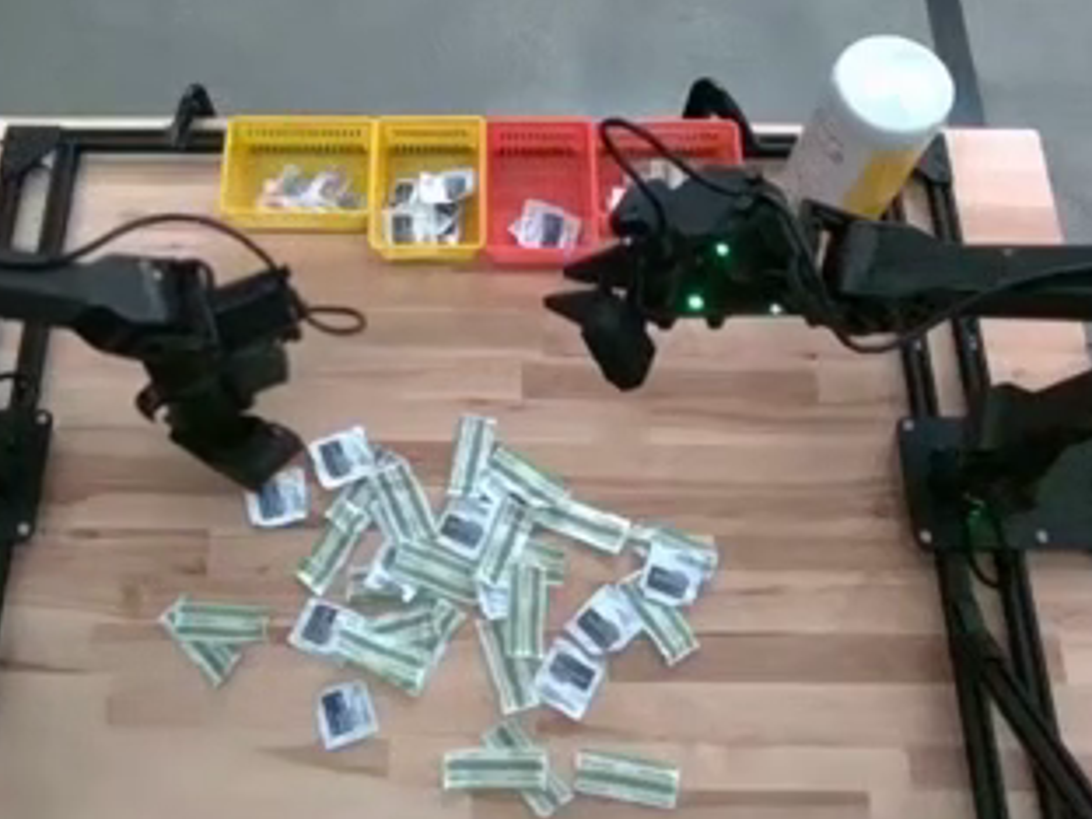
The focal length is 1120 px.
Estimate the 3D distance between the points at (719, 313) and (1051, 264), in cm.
22.3
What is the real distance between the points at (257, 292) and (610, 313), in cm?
28.4
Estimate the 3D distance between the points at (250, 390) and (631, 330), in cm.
34.4
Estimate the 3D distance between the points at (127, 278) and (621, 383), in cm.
37.6
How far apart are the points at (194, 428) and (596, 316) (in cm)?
36.6
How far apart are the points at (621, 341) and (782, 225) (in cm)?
14.1
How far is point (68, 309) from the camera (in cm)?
78.7
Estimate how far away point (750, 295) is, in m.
0.808
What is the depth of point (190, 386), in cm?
92.4
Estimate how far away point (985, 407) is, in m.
0.911
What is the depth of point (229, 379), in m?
0.961
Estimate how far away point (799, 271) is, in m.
0.764
